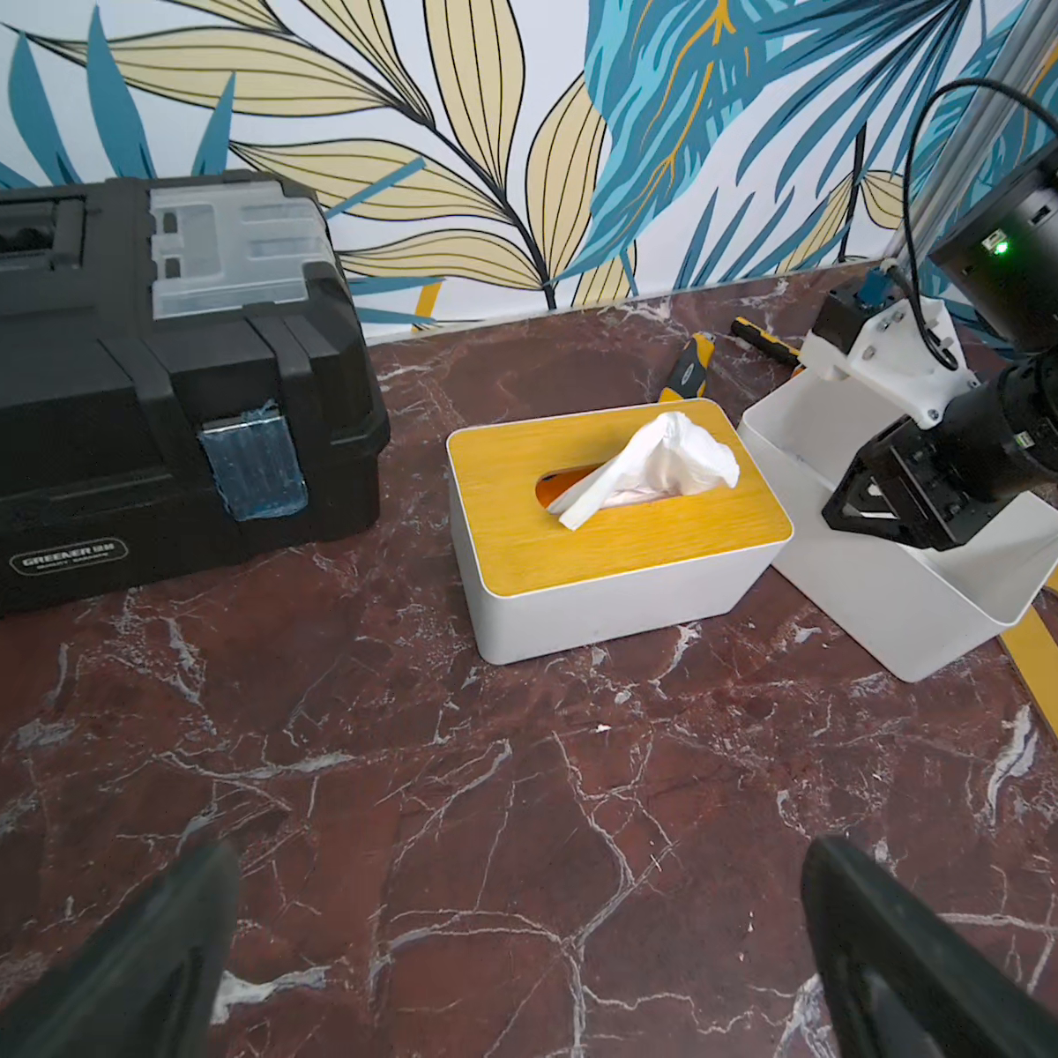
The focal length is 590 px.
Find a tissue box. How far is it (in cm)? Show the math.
Pixel: (657, 563)
Opposite edges: (594, 411), (644, 630)
Apparent size = sqrt((644 - 594)**2 + (630 - 411)**2) = 225 px
Actual size ~ 14.8 cm
Distance from the camera = focal length * actual size / apparent size = 590 * 14.8 / 225 = 38.8 cm
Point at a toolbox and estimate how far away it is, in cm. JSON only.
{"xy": [11, 402], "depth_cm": 28.7}
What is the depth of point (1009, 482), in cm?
29.9
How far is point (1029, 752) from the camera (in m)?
0.419
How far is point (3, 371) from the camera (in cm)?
29.1
